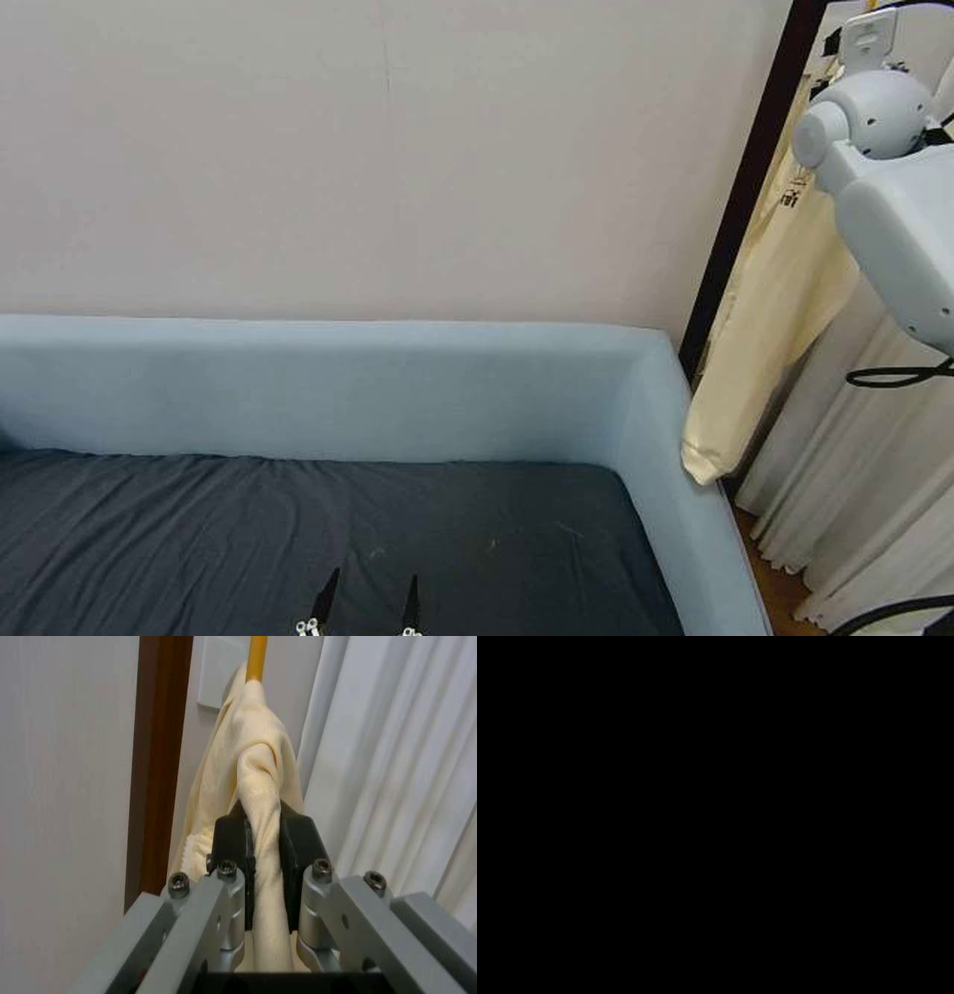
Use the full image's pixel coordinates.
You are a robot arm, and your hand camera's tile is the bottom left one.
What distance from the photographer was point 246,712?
14.4cm

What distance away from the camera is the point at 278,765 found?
0.454ft

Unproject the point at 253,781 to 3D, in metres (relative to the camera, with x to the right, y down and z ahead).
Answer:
(0.009, -0.013, 0.125)

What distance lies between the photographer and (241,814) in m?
0.124

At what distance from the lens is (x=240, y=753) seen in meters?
0.138

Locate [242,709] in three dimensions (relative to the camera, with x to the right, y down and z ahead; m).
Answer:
(0.003, -0.048, 0.146)

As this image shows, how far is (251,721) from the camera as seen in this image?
0.141 metres

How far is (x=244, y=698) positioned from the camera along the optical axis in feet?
0.489

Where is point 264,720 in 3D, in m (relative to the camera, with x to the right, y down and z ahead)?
(0.016, -0.041, 0.141)

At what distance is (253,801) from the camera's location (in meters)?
0.122

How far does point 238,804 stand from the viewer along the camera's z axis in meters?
0.129

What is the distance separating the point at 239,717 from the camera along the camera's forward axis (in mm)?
144
